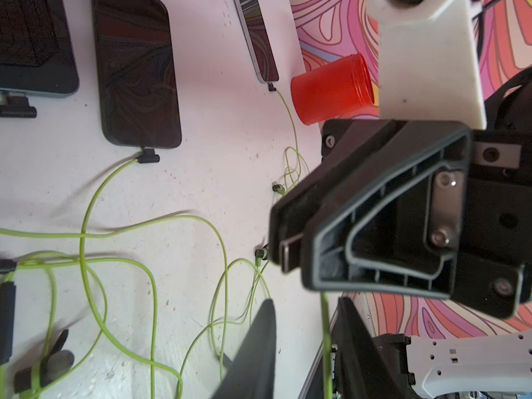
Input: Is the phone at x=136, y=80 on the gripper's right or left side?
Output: Left.
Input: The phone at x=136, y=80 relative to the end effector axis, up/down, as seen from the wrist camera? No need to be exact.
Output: 4cm up.
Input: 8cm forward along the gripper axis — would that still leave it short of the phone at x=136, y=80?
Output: Yes.
